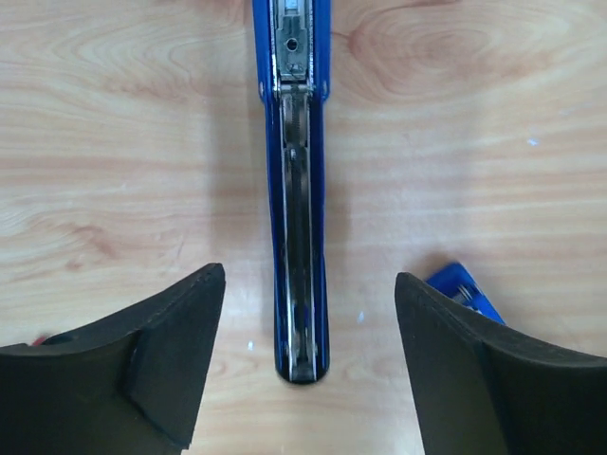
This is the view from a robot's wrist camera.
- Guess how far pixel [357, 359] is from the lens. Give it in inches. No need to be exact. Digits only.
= 8
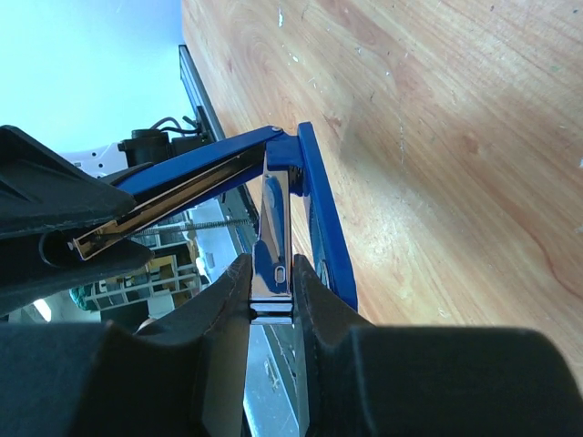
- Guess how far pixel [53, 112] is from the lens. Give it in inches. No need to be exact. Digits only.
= 31
